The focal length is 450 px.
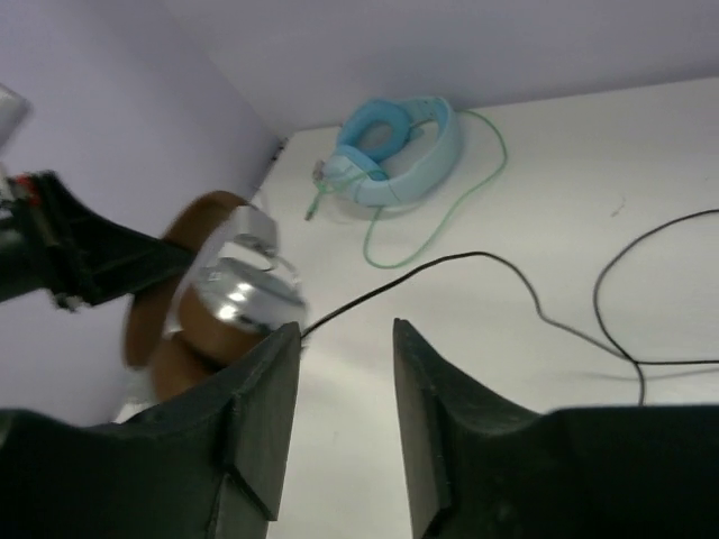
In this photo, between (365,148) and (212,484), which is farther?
(365,148)

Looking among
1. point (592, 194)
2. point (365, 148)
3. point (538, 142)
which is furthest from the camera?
point (365, 148)

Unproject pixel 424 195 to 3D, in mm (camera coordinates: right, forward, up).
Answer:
(87, 618, 107)

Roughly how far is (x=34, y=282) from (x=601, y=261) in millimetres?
482

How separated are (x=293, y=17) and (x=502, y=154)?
1.229 feet

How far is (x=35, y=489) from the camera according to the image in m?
0.035

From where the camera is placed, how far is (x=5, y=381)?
26.05 inches

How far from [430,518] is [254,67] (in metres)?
0.861

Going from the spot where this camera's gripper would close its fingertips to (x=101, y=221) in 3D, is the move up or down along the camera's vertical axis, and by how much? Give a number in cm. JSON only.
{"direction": "up", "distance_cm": 5.7}

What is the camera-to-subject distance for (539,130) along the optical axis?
0.567m

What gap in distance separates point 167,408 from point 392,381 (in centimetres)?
42.6

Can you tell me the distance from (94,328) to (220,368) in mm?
635

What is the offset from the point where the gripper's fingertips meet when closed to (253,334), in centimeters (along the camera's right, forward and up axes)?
(-5.3, 8.9, -1.4)

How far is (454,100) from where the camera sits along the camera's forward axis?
2.183 feet

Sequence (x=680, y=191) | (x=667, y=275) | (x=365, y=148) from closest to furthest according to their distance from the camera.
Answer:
(x=667, y=275), (x=680, y=191), (x=365, y=148)

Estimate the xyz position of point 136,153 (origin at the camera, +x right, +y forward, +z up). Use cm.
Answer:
(-39.2, 76.7, 20.8)

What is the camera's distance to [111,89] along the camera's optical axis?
0.727 meters

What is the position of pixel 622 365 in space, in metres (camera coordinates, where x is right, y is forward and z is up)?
(0.223, 0.375, -0.079)

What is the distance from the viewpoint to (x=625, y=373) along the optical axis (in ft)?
1.218

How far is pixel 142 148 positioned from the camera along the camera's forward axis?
77.2 centimetres

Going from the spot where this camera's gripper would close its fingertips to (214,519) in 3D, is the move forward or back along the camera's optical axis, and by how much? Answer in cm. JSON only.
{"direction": "back", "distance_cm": 8.2}

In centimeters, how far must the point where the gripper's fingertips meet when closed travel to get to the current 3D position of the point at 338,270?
48.4

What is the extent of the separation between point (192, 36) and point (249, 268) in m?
0.729

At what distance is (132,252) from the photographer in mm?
342

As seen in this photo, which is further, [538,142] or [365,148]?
[365,148]

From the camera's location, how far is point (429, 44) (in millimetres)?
599

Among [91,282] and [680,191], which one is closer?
[91,282]
